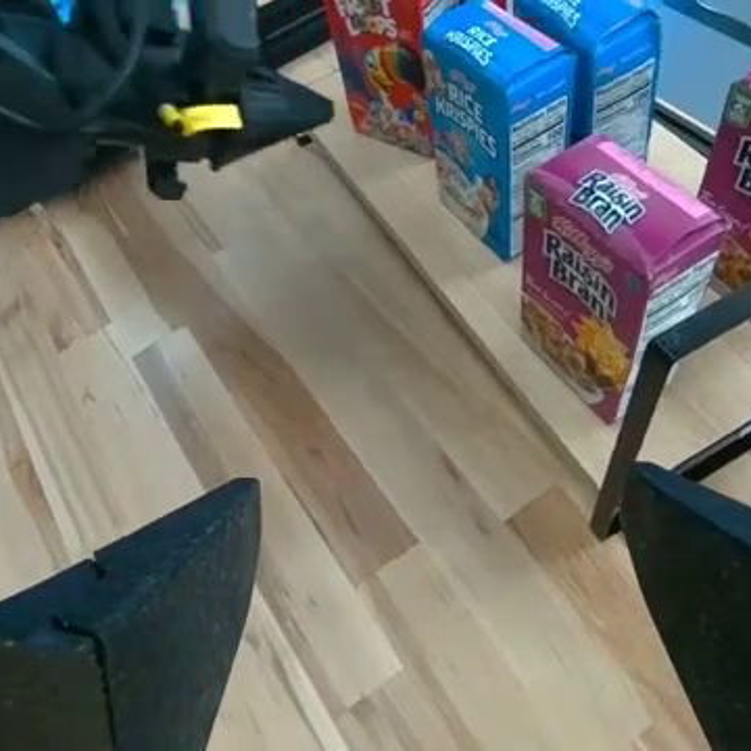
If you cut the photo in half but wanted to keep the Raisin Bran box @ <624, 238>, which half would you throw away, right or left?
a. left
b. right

a.

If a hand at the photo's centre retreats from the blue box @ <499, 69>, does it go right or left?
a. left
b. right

a.

